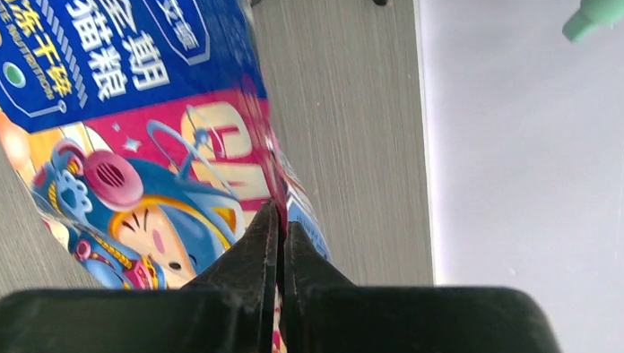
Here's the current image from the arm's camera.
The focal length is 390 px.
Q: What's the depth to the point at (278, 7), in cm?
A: 42.7
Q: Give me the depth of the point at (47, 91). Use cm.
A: 17.4
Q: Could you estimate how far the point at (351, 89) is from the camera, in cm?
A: 50.1
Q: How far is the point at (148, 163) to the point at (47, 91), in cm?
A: 6.1
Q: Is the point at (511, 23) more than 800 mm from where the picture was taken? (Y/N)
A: N
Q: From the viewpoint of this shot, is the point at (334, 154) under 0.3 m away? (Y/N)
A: N
